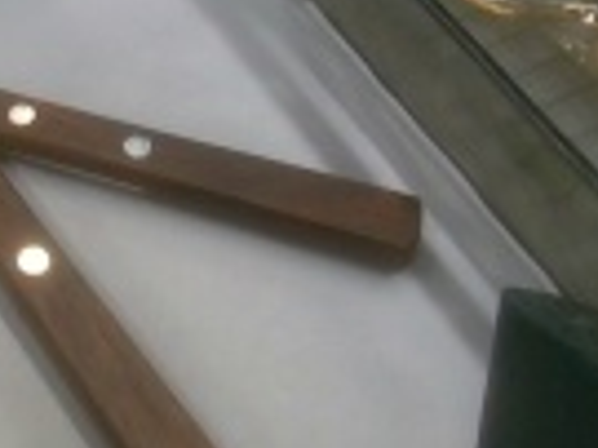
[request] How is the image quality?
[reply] Blurry and low resolution
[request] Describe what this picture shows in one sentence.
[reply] Two brown wooden handles with shiny metal rivets lie on a white surface with a raised edge, with a dark object in the lower right corner.
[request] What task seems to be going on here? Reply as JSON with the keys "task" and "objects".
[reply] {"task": "possibly picking up or sorting wooden-handled utensils", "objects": ["wooden handles with metal rivets"]}
[request] distance between point (x=418, y=401) and the knife located at (x=81, y=334)? Give it in millimeters. Roughly is fine.
[reply] Roughly 68 millimeters
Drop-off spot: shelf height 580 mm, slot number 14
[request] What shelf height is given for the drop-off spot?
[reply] The shelf height given for the drop-off spot is 580 mm.
